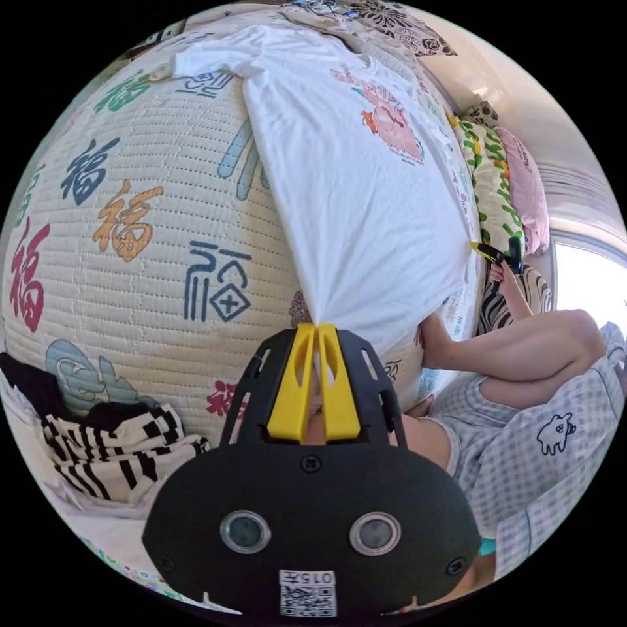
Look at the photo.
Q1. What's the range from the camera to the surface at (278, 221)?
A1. 150 mm

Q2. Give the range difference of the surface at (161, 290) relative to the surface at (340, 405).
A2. 41 mm

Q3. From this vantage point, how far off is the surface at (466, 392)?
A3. 325 mm

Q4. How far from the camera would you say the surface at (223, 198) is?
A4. 120 mm

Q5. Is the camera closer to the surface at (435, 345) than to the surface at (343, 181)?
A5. No

